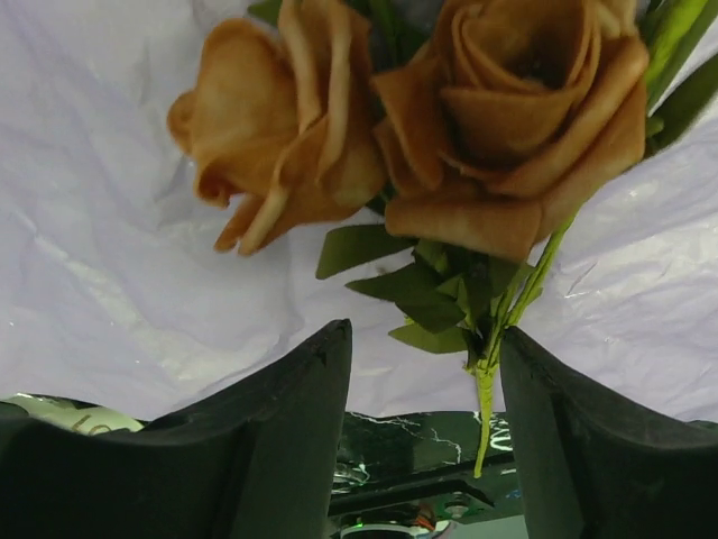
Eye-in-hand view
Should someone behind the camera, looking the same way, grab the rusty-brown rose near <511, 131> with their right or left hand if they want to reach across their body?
Left.
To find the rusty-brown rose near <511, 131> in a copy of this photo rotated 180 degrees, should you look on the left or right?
Left.
